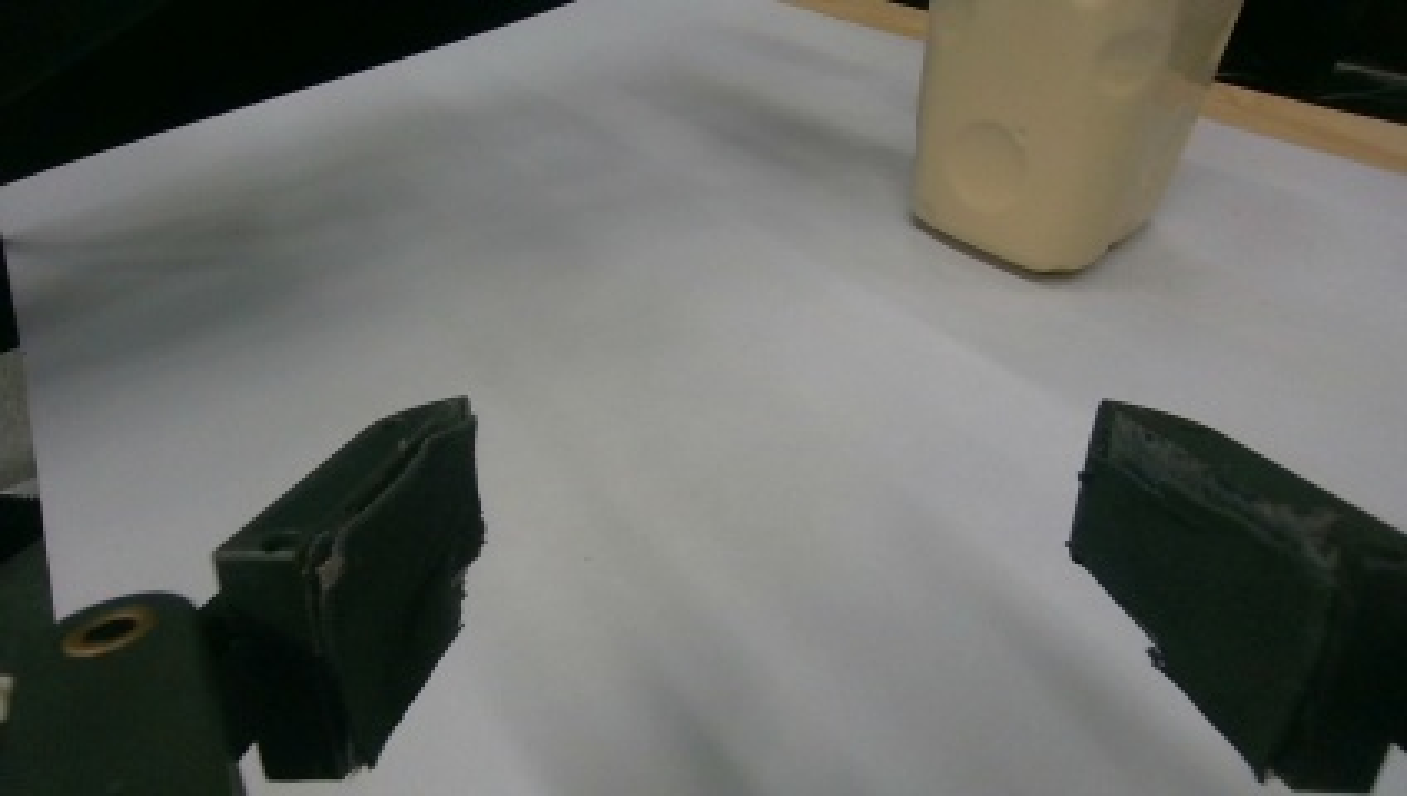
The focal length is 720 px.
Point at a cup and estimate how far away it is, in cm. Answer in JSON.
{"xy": [1053, 127], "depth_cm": 23.4}
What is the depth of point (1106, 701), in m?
0.17
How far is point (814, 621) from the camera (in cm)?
18.8
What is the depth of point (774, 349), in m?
0.26
